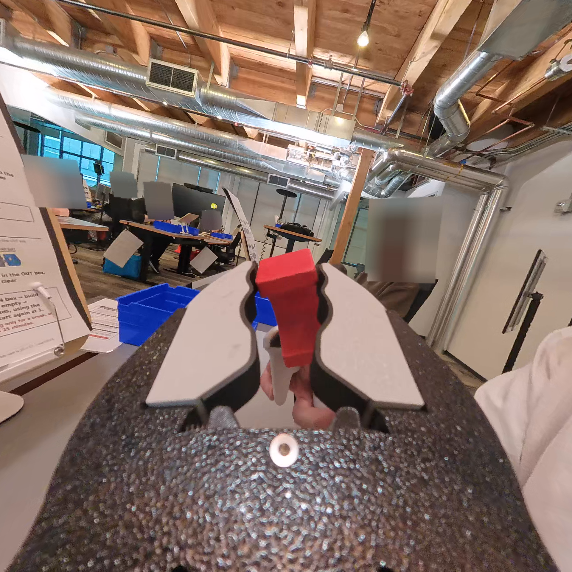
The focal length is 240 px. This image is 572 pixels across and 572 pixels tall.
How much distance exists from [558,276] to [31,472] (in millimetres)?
3650

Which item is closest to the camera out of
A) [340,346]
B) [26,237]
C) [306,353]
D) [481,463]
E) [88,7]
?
[481,463]

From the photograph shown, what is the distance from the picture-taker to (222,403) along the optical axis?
6.6 centimetres

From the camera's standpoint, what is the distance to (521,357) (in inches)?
99.30

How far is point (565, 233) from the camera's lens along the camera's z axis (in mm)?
2428

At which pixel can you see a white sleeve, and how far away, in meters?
(523, 418), 0.310 meters

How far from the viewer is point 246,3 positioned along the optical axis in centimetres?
267.7

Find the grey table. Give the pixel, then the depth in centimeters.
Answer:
(46, 433), 30.4 centimeters

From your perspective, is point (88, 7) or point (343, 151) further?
point (343, 151)

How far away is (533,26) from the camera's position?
1448mm

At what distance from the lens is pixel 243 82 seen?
378.3cm

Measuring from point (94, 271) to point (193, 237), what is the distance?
1.365m

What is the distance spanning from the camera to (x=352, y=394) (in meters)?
0.064

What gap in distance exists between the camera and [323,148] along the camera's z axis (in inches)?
164.67

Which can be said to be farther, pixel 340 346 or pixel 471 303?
pixel 471 303

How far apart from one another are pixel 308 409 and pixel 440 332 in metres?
4.301

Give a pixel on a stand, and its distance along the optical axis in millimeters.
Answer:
[43, 291], 305 millimeters

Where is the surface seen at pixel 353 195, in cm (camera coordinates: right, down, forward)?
(111.3, -148.6, 395.8)

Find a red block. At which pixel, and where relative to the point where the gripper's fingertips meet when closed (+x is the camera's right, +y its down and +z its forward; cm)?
(287, 297), offset (0.1, 1.7, -1.2)

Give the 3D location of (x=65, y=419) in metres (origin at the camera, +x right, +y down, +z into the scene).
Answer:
(-0.302, 0.183, 0.329)

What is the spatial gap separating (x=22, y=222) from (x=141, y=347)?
390mm
